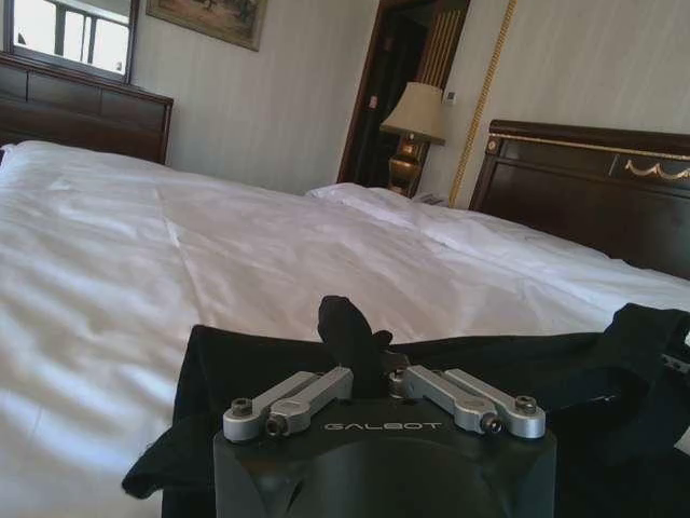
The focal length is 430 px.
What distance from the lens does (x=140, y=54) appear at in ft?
9.749

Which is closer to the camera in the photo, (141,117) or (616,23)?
(616,23)

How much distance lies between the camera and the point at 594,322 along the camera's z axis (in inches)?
34.86

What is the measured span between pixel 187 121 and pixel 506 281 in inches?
117.58

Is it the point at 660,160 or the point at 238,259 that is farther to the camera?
the point at 660,160

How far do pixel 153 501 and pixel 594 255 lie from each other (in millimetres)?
1866

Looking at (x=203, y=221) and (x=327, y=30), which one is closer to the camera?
(x=203, y=221)

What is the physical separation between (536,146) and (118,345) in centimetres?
226.5

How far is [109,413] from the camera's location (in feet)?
0.964

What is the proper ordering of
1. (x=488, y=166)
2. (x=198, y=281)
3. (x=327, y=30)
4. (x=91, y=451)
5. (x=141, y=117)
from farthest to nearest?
(x=327, y=30)
(x=141, y=117)
(x=488, y=166)
(x=198, y=281)
(x=91, y=451)

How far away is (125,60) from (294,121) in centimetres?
132.4

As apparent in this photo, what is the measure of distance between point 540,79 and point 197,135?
2453 millimetres

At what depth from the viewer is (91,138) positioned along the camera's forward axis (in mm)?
2585

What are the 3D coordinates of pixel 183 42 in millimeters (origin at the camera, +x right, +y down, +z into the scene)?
(-1197, -1619, 3071)

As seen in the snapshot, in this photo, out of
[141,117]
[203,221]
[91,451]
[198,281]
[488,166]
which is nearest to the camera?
[91,451]

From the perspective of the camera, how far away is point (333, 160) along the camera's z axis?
3.953m

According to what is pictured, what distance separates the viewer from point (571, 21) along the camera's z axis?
2.115m

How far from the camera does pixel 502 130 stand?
91.75 inches

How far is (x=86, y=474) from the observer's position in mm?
249

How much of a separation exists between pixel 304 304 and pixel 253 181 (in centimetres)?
325.1

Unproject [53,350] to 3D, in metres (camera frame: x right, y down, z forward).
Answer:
(-0.246, 0.071, 0.351)

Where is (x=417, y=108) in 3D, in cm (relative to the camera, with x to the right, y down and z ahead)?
(42.4, -95.2, 258.3)

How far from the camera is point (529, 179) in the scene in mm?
2214
